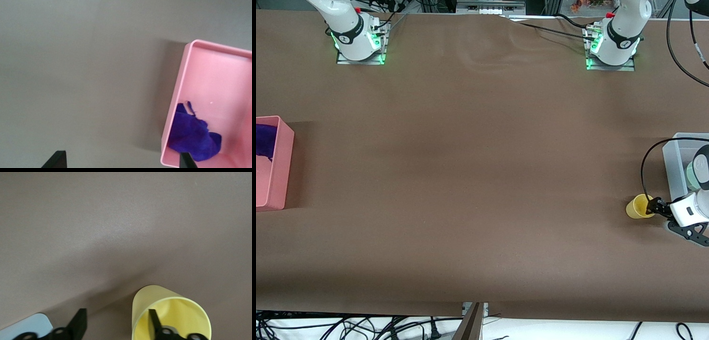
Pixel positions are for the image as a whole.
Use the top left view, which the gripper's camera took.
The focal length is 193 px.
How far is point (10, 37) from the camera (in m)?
0.526
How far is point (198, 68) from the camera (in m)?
0.528
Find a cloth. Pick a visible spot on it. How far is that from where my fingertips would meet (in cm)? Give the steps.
Where the fingertips would meet: pixel (125, 156), depth ≈ 16.4 cm
Cloth: pixel (193, 137), depth ≈ 52.8 cm
Forward = object depth - fingertip depth = 52.8 - 16.4 = 36.4 cm
Right of the fingertips ≈ 16.4 cm
Down from the fingertips ≈ 8.2 cm
Distance = √(forward² + right² + down²) = √(36.4² + 16.4² + 8.2²) = 40.8 cm
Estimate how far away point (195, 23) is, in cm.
50.0
